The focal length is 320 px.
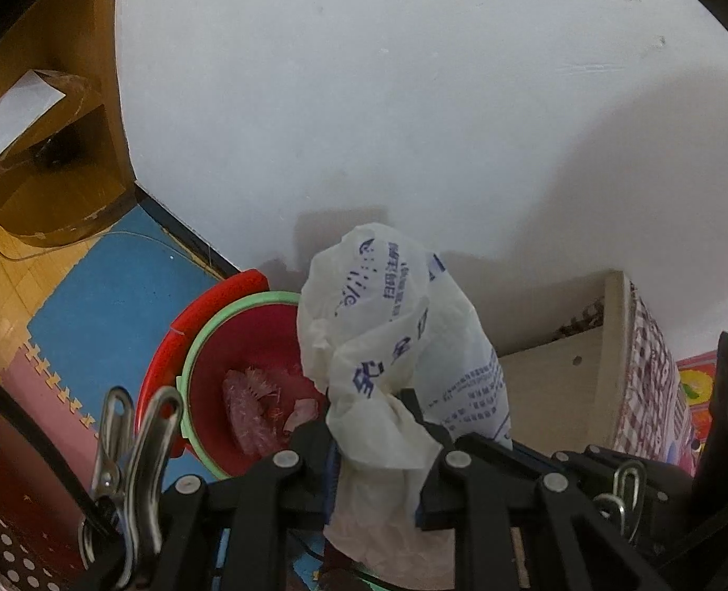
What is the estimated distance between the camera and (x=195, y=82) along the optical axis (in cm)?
34.1

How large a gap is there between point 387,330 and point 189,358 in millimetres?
311

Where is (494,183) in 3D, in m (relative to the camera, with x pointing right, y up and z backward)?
(0.123, 0.108, -0.276)

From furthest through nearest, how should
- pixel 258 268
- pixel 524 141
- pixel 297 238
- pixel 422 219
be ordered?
pixel 258 268, pixel 297 238, pixel 422 219, pixel 524 141

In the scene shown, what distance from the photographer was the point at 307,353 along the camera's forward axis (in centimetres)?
10.3

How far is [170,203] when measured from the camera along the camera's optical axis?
0.674 m

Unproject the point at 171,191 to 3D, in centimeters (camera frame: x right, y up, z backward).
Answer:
(-44.8, 24.9, -62.8)

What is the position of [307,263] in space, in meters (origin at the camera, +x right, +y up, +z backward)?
(-0.099, 0.057, -0.562)

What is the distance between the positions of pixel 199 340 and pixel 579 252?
1.384 feet

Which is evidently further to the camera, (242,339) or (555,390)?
(242,339)

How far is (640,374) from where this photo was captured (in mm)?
195

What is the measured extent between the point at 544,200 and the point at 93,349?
97.5cm

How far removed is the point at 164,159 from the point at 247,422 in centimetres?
54.3

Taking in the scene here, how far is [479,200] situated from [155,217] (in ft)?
2.894

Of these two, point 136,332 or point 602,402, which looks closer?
point 602,402

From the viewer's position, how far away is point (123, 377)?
2.080 ft

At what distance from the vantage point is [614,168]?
19.2 centimetres

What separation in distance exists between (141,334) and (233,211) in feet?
1.442

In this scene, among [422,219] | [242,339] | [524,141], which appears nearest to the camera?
[524,141]

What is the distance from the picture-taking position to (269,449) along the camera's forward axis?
44.2 cm

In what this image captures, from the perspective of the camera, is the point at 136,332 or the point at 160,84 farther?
the point at 136,332

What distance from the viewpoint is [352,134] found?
0.315 m

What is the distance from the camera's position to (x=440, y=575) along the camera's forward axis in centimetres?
8.3
